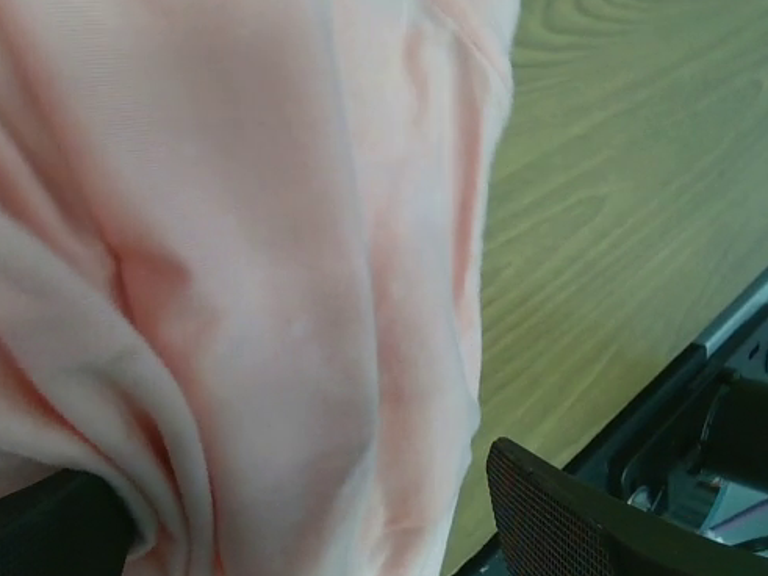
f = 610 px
From the wrist camera, does the shirt located at <224, 273> show up left or right of the gripper? Reply in plain English.
Aligning the TCP with the shirt located at <224, 273> requires a shift to the left.
Along the approach direction, how far is the shirt located at <224, 273> past the fingertips? Reply in plain English.
Looking down the gripper's axis, the fingertips are behind the shirt located at <224, 273> by 2.0 cm.
